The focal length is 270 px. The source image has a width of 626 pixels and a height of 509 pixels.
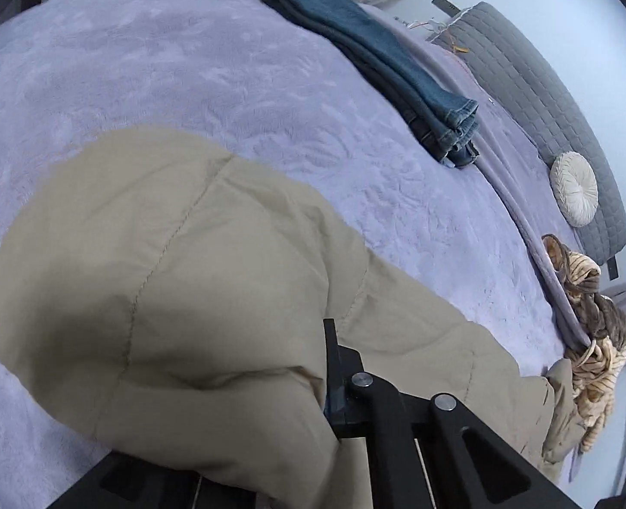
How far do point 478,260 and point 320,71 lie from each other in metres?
0.211

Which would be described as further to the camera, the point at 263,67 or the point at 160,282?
the point at 263,67

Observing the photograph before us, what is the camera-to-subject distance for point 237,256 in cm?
8.4

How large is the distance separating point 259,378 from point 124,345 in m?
0.042

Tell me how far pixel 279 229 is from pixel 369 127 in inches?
4.89

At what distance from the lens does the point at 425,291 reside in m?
0.143

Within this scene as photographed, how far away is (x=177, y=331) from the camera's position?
0.214 feet

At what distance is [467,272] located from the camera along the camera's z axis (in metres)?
0.179

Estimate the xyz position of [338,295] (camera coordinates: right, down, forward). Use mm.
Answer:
(11, 18, 117)

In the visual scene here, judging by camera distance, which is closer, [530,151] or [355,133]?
[355,133]

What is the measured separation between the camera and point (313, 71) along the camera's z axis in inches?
7.14

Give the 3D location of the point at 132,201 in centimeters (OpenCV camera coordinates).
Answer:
(-6.7, -2.0, 8.0)

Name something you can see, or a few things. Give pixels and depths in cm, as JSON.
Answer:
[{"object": "lavender bed", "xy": [182, 72], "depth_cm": 11.9}]

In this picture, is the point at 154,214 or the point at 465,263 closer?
the point at 154,214

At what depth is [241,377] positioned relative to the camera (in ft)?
0.217

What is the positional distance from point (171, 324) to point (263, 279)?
0.032m

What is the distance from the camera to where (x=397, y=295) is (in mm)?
133

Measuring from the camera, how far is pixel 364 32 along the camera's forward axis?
24.6 centimetres
